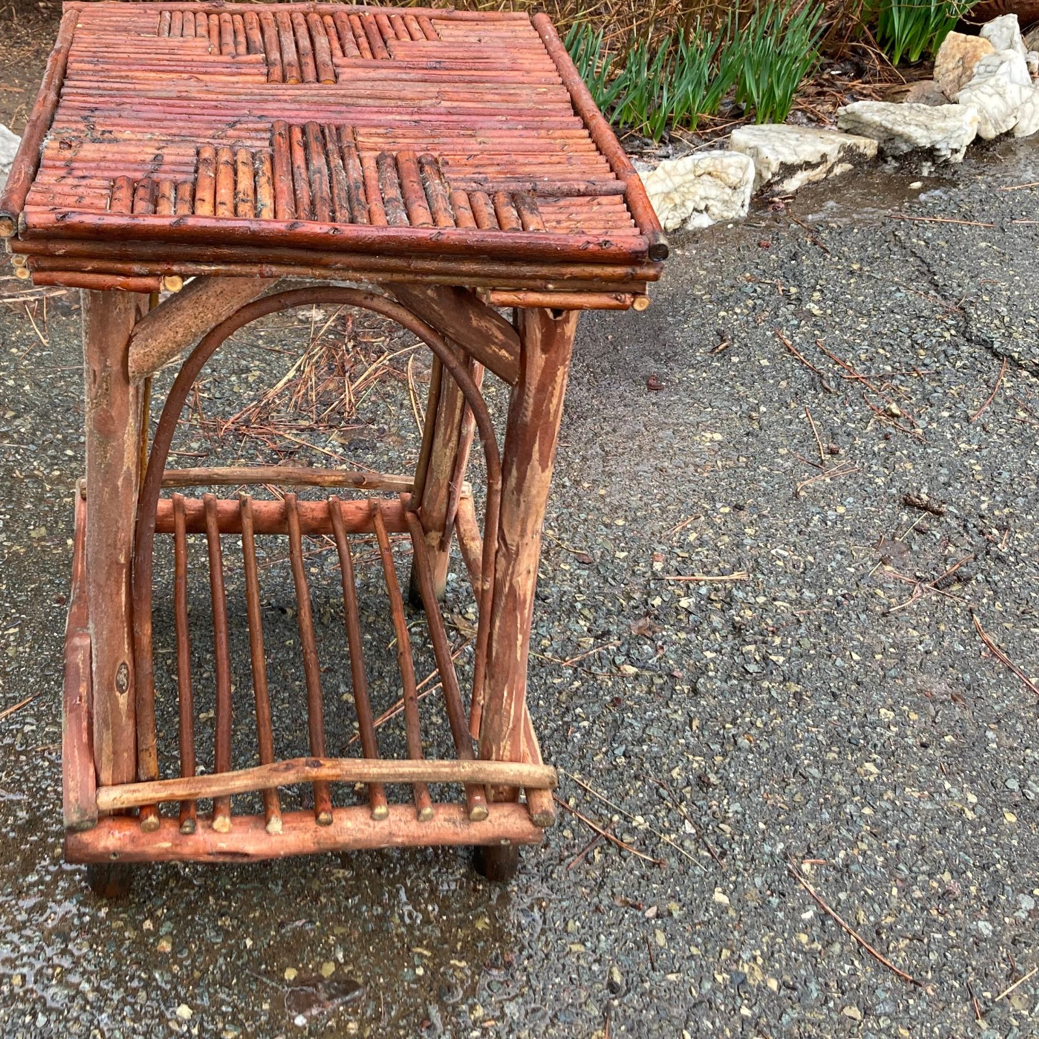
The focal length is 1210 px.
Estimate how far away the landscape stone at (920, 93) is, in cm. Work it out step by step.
Opposite edges: (891, 96), (947, 96)
True size ≈ 21.3 cm
Size in the image = 947 - 891 = 56 px
Distance from the camera = focal length × true size / size in the image = 1210 × 21.3 / 56 = 460.2 cm
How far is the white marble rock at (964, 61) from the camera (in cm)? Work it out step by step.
Opposite edges: (988, 39), (942, 93)
True size ≈ 26.5 cm
Size in the image = √((988 - 942)² + (93 - 39)²) = 71 px
Distance from the camera = focal length × true size / size in the image = 1210 × 26.5 / 71 = 451.6 cm
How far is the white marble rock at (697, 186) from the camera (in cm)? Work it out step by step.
Opposite edges: (646, 192), (755, 167)
True size ≈ 36.0 cm
Size in the image = √((755 - 646)² + (192 - 167)²) = 112 px
Distance from the camera = focal length × true size / size in the image = 1210 × 36.0 / 112 = 388.9 cm
